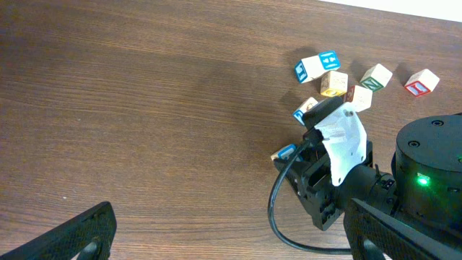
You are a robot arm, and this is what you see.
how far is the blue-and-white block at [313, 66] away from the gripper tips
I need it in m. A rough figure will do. 0.33 metres
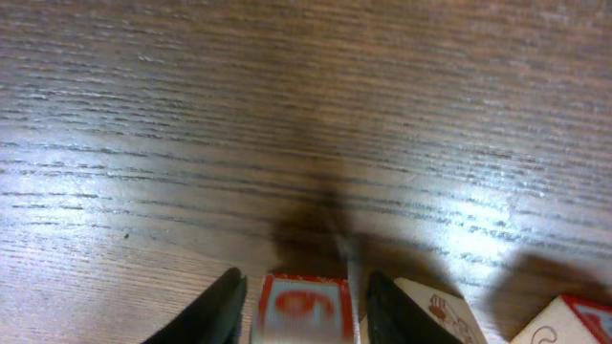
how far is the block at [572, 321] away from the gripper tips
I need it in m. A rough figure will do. 0.09 metres
